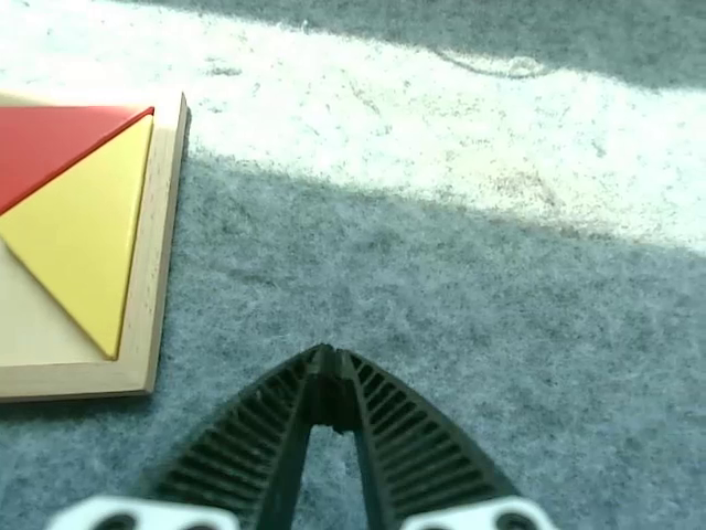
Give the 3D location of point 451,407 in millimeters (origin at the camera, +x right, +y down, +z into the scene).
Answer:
(28, 46, 160)

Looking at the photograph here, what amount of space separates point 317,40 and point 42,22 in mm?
124

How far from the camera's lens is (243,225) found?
0.605 feet

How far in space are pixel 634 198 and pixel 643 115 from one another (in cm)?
4.5

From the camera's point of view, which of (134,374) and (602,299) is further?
(602,299)

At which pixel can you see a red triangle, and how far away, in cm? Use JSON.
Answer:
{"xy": [55, 137], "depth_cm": 18.5}

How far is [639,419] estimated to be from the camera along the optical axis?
6.34 inches

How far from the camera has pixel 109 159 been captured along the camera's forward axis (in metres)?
0.18

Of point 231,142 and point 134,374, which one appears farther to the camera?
point 231,142

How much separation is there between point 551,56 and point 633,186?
0.07m

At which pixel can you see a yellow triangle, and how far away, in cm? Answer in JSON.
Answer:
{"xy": [83, 236], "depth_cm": 16.9}

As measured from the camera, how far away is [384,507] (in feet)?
0.26

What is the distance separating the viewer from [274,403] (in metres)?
0.10

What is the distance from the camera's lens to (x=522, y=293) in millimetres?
178

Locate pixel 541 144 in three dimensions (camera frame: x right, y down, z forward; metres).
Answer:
(0.072, -0.050, 0.206)

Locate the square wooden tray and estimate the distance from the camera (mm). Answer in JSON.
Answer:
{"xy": [156, 277], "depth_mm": 165}

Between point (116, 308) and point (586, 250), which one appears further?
point (586, 250)

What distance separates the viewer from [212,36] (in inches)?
8.81

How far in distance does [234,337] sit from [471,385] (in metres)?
0.08

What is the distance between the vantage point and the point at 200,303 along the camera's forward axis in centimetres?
17.2
